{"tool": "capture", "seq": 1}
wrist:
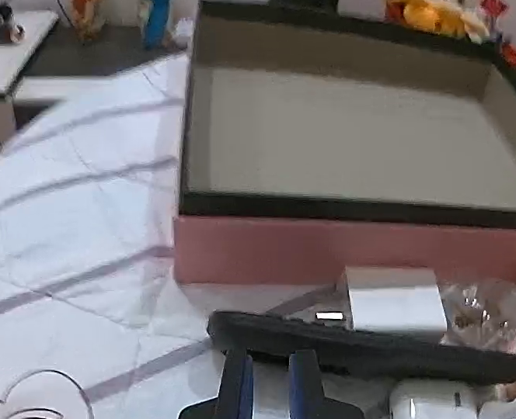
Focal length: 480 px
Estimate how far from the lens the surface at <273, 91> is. The camera is 368 mm from the surface at <273, 91>.
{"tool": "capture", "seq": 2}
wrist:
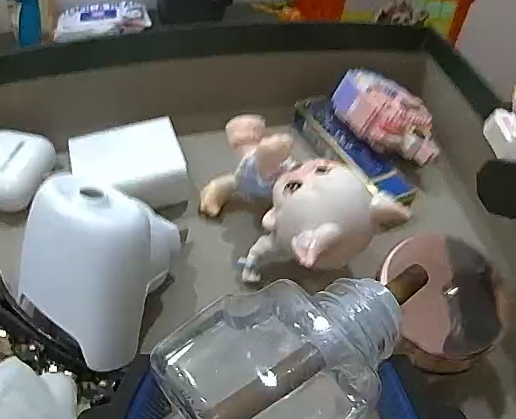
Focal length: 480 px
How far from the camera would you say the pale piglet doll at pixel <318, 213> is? Looks like 162 mm.
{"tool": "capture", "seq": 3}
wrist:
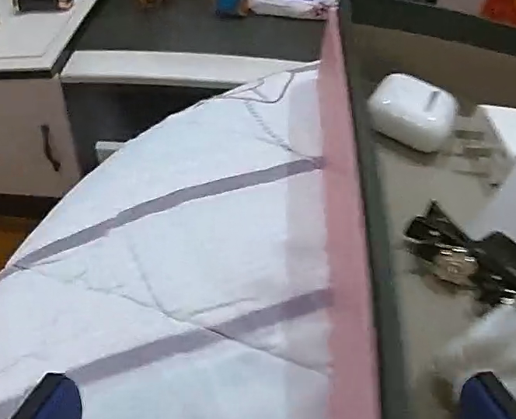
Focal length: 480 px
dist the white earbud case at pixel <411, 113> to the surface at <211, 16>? I'd say 772 mm.
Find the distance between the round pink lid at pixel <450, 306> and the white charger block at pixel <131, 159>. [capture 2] The distance is about 141 mm.
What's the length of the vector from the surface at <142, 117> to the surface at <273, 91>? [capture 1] 105 mm
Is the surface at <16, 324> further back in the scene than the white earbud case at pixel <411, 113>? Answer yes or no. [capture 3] No.
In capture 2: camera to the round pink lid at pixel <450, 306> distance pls About 131 mm.
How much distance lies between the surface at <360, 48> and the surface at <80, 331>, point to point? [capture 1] It comes to 320 mm.
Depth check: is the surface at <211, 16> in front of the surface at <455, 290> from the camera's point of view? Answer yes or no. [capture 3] No.
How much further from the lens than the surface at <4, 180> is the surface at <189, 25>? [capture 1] Just about 821 mm.
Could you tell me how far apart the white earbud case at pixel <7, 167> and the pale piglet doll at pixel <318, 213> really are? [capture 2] 141 mm or so.
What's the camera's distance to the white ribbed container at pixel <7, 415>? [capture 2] Maybe 100 mm.
